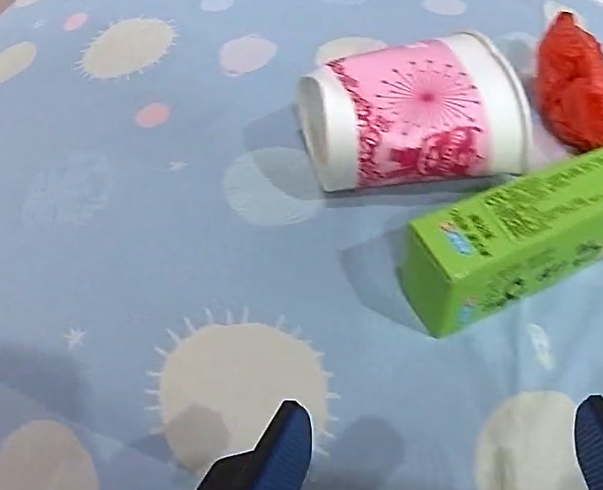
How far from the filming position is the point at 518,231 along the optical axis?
0.170 m

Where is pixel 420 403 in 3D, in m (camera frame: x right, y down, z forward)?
(0.040, 0.056, 0.174)

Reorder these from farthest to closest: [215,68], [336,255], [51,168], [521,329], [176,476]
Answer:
[215,68], [51,168], [336,255], [521,329], [176,476]

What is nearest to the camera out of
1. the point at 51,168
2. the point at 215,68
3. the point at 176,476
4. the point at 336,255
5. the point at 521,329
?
the point at 176,476

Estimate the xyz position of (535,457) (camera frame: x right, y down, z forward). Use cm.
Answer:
(7.9, 7.6, 15.8)

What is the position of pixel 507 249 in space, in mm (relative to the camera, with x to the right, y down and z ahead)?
(69, 1, 165)

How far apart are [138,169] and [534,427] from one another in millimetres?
205

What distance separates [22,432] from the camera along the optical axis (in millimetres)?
171

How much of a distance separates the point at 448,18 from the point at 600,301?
0.213 metres

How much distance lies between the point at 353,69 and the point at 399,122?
35 millimetres

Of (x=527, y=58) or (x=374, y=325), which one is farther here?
(x=527, y=58)

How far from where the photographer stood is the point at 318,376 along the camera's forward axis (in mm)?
181

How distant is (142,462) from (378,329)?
0.100m

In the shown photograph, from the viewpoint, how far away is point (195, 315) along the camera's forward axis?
0.196 m

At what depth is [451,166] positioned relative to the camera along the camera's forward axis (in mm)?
202

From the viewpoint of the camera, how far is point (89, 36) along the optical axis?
314 millimetres

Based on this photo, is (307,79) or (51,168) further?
(51,168)

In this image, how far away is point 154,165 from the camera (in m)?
0.242

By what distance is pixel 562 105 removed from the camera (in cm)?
23.4

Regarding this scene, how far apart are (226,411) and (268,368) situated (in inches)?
0.86

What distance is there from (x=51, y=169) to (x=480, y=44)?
21.6cm

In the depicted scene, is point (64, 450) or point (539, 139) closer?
point (64, 450)

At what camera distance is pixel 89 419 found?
17.4cm
